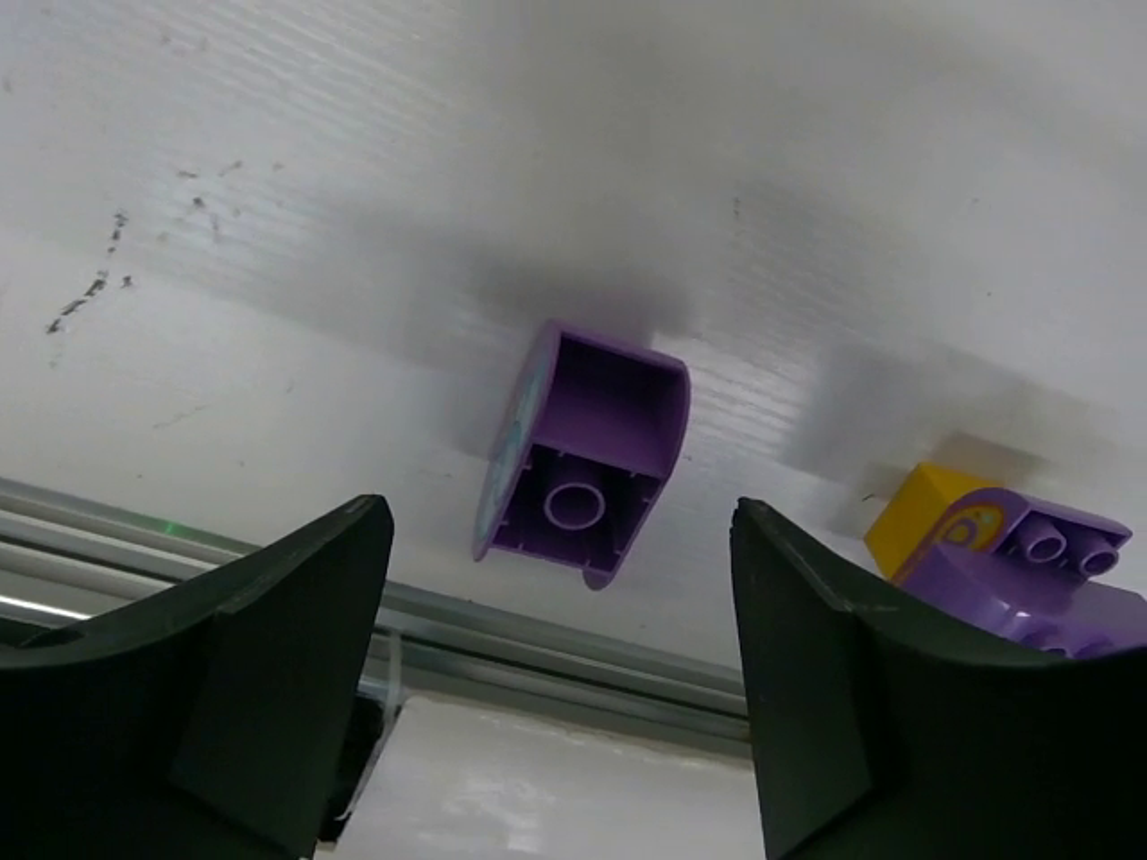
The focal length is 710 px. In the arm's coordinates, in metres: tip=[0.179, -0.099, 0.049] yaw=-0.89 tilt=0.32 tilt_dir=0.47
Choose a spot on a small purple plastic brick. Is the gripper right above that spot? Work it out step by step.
Small purple plastic brick: pixel (583, 457)
Where the gripper would land: (544, 501)
Offset right in the picture ≈ 0.008 m
Offset up in the picture ≈ 0.009 m
Picture right, in the arm's axes = (cos(yaw), sin(yaw)) = (cos(-0.89), sin(-0.89)) = (0.629, -0.777)
Picture up, in the arm's axes = (-sin(yaw), cos(yaw)) = (0.777, 0.629)
Move = offset right × picture right + offset up × picture up = 0.008 × (0.629, -0.777) + 0.009 × (0.777, 0.629) = (0.012, -0.001) m
New position = tip + move = (0.179, -0.099) + (0.012, -0.001) = (0.191, -0.100) m
Length of the move = √(0.012² + (-0.001)²) = 0.012 m
Lined up (within 0.02 m)? 0.012 < 0.02, so yes
